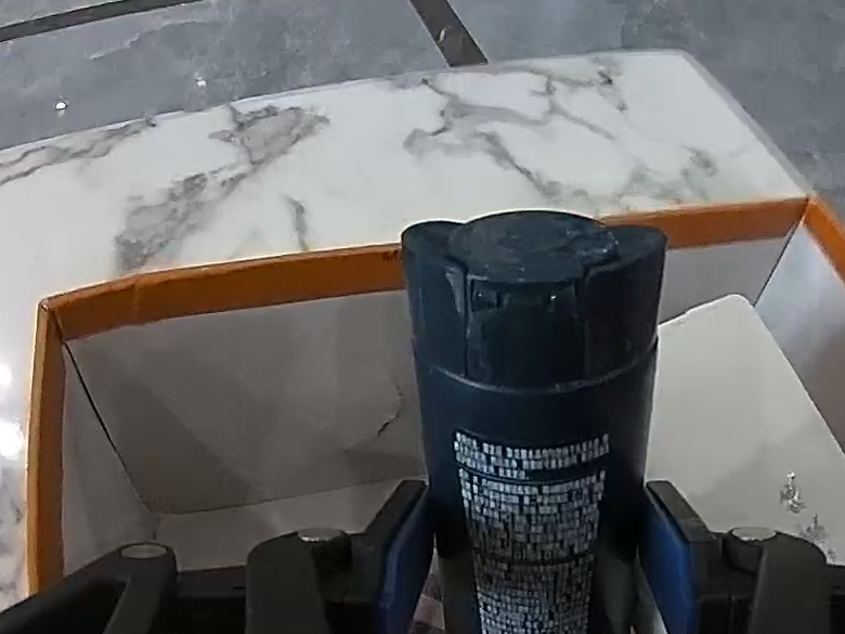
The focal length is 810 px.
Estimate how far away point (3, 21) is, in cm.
108.0
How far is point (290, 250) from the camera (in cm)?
33.1
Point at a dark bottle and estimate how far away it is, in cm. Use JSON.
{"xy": [531, 312], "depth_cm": 10.6}
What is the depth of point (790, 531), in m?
0.164
